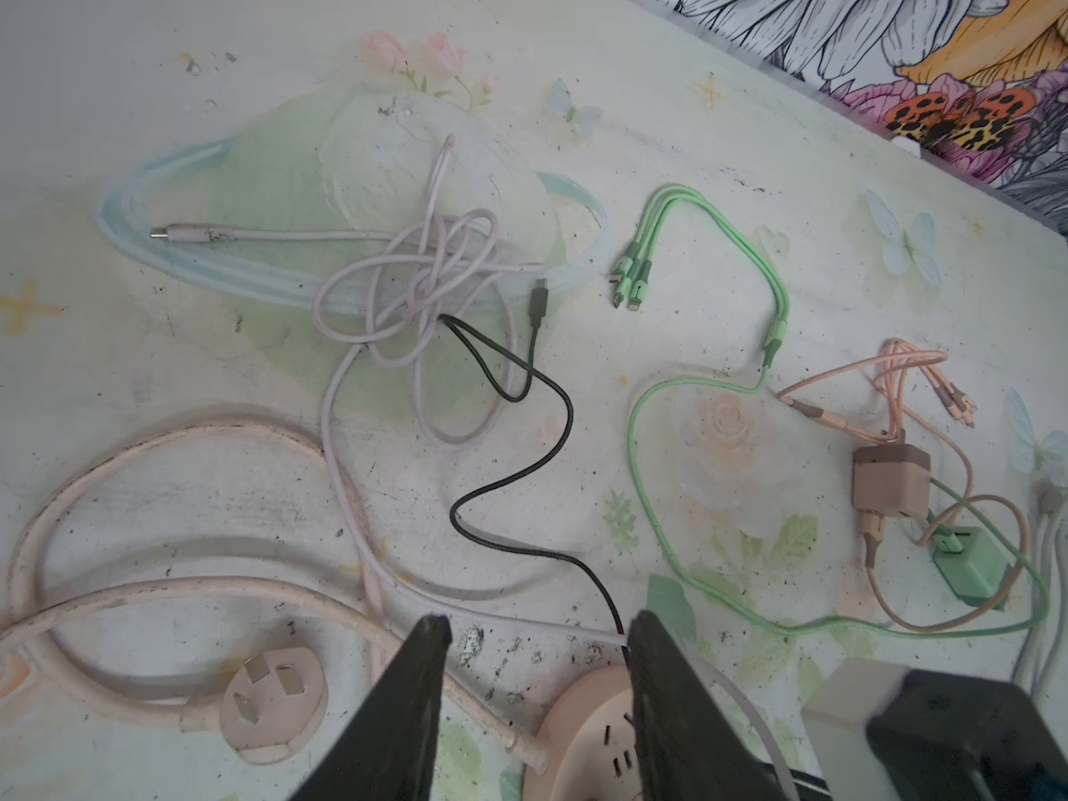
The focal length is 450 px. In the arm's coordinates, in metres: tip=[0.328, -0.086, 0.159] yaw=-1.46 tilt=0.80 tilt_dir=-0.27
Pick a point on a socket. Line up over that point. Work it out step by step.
Socket: at (597, 722)
Going straight down, the gripper lands at: (432, 570)
Error right in the image ≈ 0.081 m
Error up in the image ≈ -0.069 m
Image right, in the arm's axes = (cos(yaw), sin(yaw)) = (cos(-1.46), sin(-1.46)) = (0.111, -0.994)
Image up, in the arm's axes = (-sin(yaw), cos(yaw)) = (0.994, 0.111)
Move = error right × image right + error up × image up = 0.081 × (0.111, -0.994) + (-0.069) × (0.994, 0.111) = (-0.060, -0.088) m
Target = tip + move = (0.328, -0.086) + (-0.060, -0.088) = (0.268, -0.174) m
Length of the move = √((-0.060)² + (-0.088)²) = 0.107 m
Lined up already (within 0.02 m)? 0.107 ≥ 0.02, so no
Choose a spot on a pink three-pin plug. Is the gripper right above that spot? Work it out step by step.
Pink three-pin plug: at (270, 699)
Going straight down, the gripper lands at: (432, 570)
Error right in the image ≈ -0.064 m
Error up in the image ≈ -0.040 m
Image right, in the arm's axes = (cos(yaw), sin(yaw)) = (cos(-1.46), sin(-1.46)) = (0.111, -0.994)
Image up, in the arm's axes = (-sin(yaw), cos(yaw)) = (0.994, 0.111)
Move = error right × image right + error up × image up = -0.064 × (0.111, -0.994) + (-0.040) × (0.994, 0.111) = (-0.047, 0.059) m
Target = tip + move = (0.328, -0.086) + (-0.047, 0.059) = (0.281, -0.027) m
Length of the move = √((-0.047)² + 0.059²) = 0.075 m
Lined up (within 0.02 m)? 0.075 ≥ 0.02, so no
